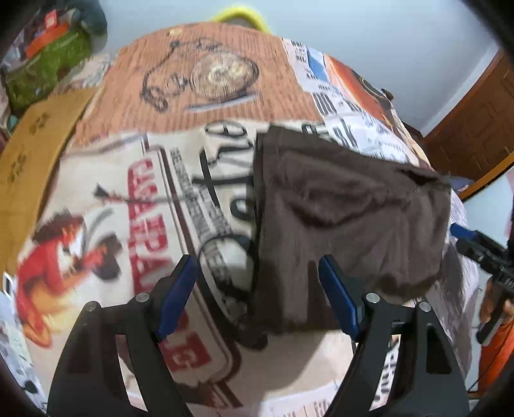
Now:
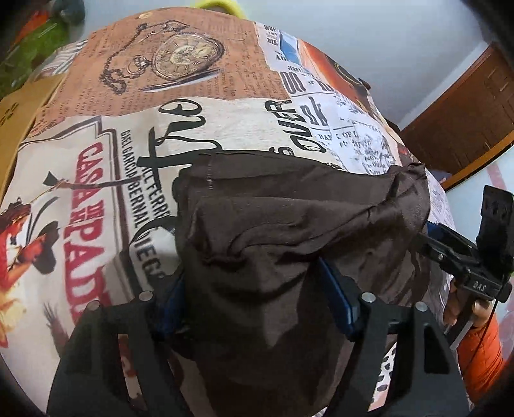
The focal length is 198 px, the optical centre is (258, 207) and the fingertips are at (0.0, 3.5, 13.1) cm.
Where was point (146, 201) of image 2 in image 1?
[207, 218]
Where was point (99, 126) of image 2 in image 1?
[145, 143]
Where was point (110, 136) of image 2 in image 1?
[159, 153]
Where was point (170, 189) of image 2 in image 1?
[229, 209]
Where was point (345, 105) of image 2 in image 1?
[372, 126]
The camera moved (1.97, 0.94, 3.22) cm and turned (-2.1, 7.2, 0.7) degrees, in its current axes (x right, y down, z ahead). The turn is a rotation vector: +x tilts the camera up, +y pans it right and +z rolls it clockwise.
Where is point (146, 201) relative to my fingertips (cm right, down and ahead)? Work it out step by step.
Match in image 1: (207, 218)
Lens distortion: too large to triangulate
Depth by eye ≈ 14.3 cm
Right of the camera ≈ -9.1 cm
Down from the camera ≈ -0.5 cm
From the fingertips = (right, down, depth) − fingertips = (-9.1, -0.5, 14.3) − (0.0, 3.5, 13.1) = (-9.1, -4.0, 1.2) cm
Would closing now pinch that exact spot? no
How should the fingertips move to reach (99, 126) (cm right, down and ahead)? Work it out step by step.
Match in image 1: (145, 143)
Lens distortion: too large to triangulate
Depth by eye ≈ 18.4 cm
Right of the camera ≈ -21.4 cm
Down from the camera ≈ -10.9 cm
From the fingertips = (right, down, depth) − fingertips = (-21.4, -10.9, 18.4) − (0.0, 3.5, 13.1) = (-21.4, -14.4, 5.3) cm
Would closing now pinch that exact spot? no
